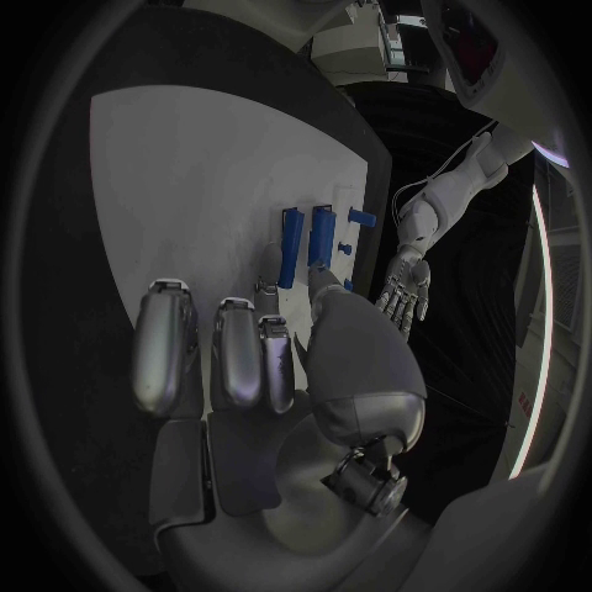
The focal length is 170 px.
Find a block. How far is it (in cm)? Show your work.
Position in the image: (321, 241)
Opposite edges: (309, 236), (334, 239)
Size in pixels = sqrt((334 - 309)^2 + (239 - 236)^2) = 25 px
True size: about 2.5 cm
Distance = focal length * true size / size in pixels = 170 * 2.5 / 25 = 17.0 cm
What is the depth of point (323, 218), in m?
0.15
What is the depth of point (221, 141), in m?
0.08
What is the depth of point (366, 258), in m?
0.48
